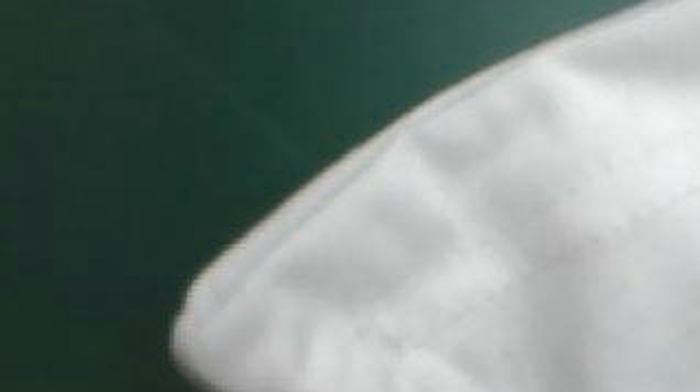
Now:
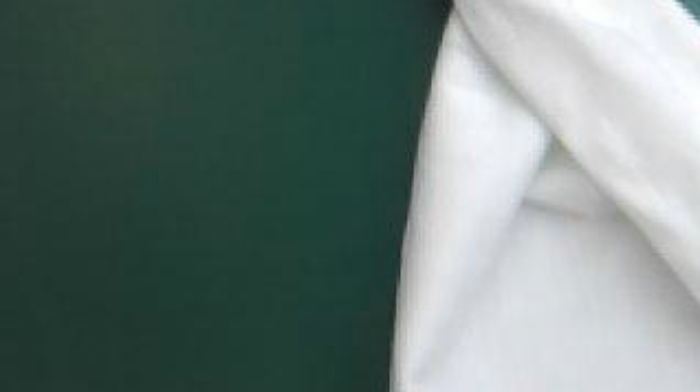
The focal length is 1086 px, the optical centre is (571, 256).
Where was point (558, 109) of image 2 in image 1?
out of view
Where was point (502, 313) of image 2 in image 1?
out of view
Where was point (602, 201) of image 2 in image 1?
out of view
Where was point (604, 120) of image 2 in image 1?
out of view
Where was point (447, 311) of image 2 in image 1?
out of view
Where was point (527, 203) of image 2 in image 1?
out of view
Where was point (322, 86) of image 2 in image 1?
out of view
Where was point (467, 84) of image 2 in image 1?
out of view
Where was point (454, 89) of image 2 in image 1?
out of view
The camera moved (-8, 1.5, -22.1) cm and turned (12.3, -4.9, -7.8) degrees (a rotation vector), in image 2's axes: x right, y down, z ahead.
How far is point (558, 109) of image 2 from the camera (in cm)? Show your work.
In image 1: out of view, so can't triangulate
Depth by eye ≈ 31.9 cm
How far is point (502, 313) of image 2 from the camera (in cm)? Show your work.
In image 1: out of view, so can't triangulate
Depth by eye ≈ 32.2 cm
